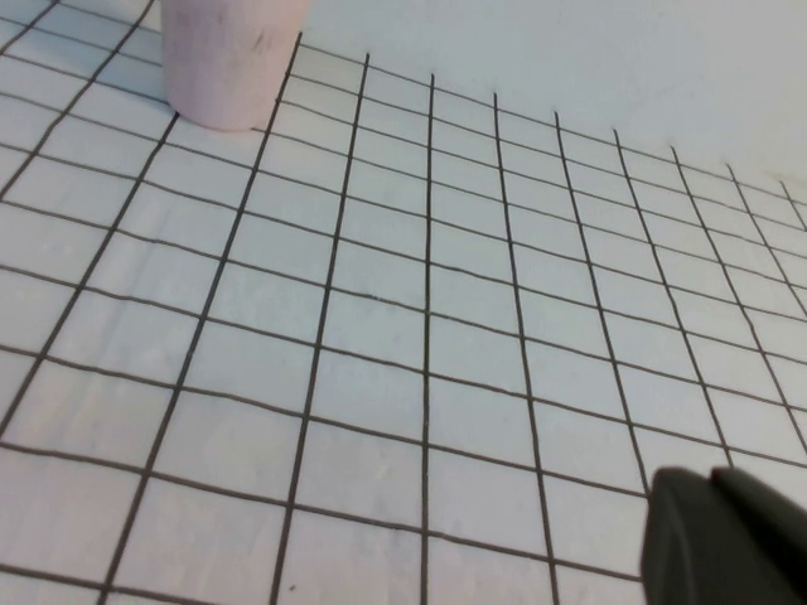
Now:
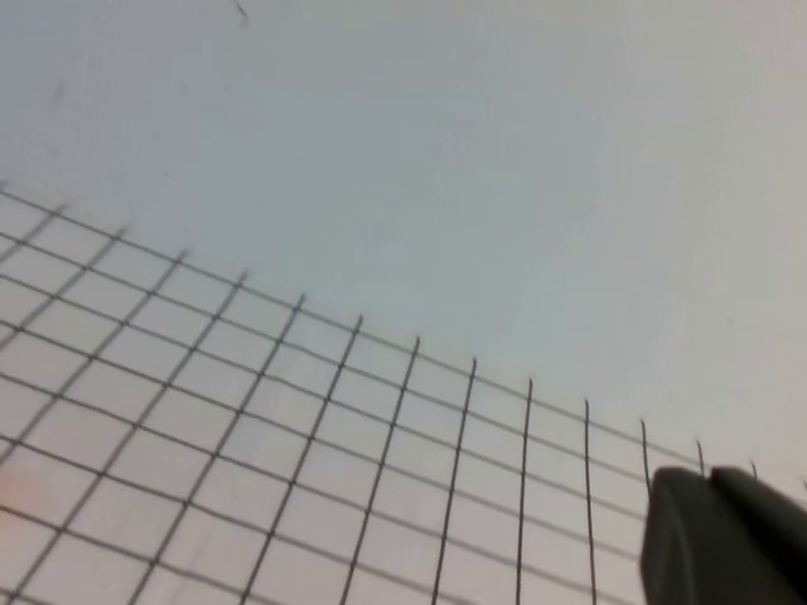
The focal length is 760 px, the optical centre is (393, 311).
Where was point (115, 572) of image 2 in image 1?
[70, 237]
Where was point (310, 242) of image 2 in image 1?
out of view
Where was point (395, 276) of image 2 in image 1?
out of view
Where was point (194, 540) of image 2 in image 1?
[155, 212]
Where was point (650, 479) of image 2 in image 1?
[628, 175]
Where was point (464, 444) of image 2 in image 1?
[436, 144]
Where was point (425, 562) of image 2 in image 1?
[412, 236]
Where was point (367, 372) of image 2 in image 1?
[320, 82]
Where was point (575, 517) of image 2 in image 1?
[559, 203]
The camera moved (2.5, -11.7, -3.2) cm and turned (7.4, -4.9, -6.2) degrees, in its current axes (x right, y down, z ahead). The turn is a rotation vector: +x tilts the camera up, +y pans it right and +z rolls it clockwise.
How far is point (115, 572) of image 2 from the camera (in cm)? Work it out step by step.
In image 1: (70, 237)
Lens distortion: small
Without the rotation = (70, 237) rotated by (-7.4, 4.9, 6.2) degrees = (150, 306)
Disparity in y = 306 − 572 = -266 px
Pixels from centre = 306 − 311 = -5 px
Depth = (focal length × move down − pixels from centre × move ahead) / disparity = (760 × (-11.7) − (-5) × (-3.2)) / (-266) = (-8892 − 16) / (-266) = -8908 / (-266) = 33.5 cm
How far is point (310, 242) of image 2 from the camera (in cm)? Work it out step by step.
In image 1: out of view, so can't triangulate
Depth ≈ 52.0 cm
